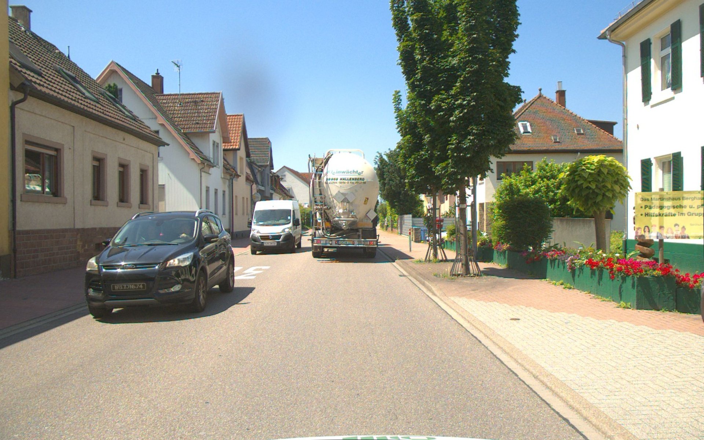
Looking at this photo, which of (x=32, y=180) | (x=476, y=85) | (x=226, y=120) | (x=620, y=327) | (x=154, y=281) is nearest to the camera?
(x=620, y=327)

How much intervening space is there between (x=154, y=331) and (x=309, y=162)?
12.9 metres

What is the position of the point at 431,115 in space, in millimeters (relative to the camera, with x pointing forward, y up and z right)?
(14595, 2366, 1804)

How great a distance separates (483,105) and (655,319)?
625cm

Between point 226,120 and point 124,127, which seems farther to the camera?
point 226,120

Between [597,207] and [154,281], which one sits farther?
[597,207]

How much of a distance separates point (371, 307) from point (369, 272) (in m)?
6.95

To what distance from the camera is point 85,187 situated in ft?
61.2

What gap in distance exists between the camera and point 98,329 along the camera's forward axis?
28.1 ft

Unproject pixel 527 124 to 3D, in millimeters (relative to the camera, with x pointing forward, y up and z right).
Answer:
(44140, 6555, 12646)

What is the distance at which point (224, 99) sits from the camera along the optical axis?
37.7m

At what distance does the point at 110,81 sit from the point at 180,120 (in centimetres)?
447

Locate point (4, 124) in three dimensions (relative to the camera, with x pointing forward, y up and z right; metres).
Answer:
(14.14, 2.08, -8.44)

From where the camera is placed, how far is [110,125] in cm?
1999

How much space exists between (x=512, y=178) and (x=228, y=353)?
35060 millimetres

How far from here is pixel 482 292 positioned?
1176cm

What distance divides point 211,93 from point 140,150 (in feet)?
49.2

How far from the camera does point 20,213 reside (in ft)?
48.6

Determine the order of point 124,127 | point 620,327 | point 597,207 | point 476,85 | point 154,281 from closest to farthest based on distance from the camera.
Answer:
point 620,327 < point 154,281 < point 476,85 < point 597,207 < point 124,127

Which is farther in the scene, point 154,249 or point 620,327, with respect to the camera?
point 154,249

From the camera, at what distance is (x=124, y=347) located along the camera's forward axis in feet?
24.0

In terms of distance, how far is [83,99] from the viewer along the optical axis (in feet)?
63.9

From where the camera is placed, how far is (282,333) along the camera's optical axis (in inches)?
312
